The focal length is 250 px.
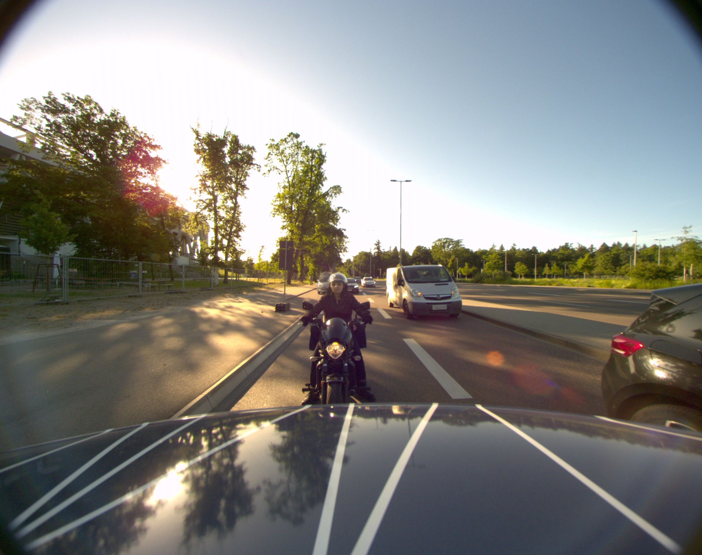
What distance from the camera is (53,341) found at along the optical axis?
5.69 meters

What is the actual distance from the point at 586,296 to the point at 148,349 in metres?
23.8

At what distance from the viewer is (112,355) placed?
4775mm

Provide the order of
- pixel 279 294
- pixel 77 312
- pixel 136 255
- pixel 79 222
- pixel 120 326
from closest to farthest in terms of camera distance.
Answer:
pixel 120 326, pixel 77 312, pixel 279 294, pixel 79 222, pixel 136 255

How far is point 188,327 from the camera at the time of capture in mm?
7369

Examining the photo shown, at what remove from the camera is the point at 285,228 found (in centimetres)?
3731

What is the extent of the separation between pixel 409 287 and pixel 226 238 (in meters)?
26.3

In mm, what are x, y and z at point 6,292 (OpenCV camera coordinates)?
(-21275, 773, 15174)

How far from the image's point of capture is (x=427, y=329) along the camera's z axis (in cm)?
762

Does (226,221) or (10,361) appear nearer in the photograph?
(10,361)

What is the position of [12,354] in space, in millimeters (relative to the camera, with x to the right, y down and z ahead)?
(-6485, 1414, 4699)

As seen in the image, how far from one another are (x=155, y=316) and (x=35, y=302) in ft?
25.2

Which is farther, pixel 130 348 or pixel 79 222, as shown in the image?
pixel 79 222

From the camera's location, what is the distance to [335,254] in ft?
246

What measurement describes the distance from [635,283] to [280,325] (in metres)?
31.1

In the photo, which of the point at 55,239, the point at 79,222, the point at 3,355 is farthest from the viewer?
the point at 79,222

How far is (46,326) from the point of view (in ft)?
23.0

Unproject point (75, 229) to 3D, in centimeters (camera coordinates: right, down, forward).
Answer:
(-2477, -451, 2210)

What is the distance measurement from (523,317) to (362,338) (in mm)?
8064

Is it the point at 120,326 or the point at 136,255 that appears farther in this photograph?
the point at 136,255

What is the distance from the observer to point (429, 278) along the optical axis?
10.1 meters

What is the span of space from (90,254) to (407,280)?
99.7ft

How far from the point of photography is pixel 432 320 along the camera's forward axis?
910 centimetres
